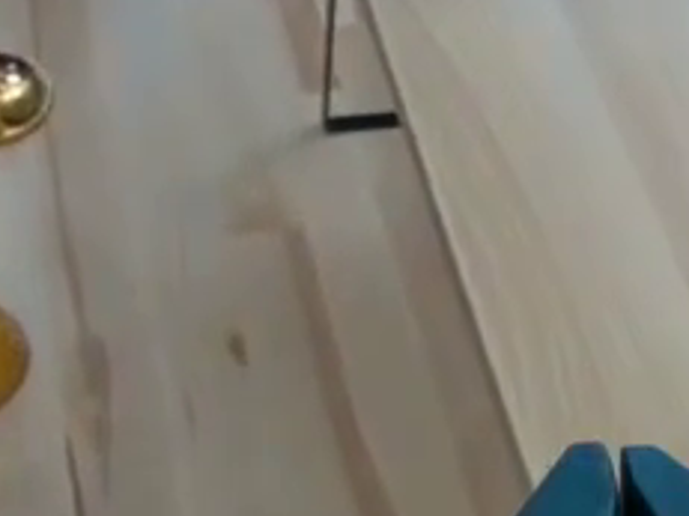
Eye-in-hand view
(1) hey which is further back, the spot at (326, 371) or the spot at (323, 135)
Solution: the spot at (323, 135)
(2) What is the distance between the camera and the spot at (165, 386)?
Solution: 494 mm
(3) So how far away from us is the spot at (609, 165) in this picture?
Solution: 399 mm
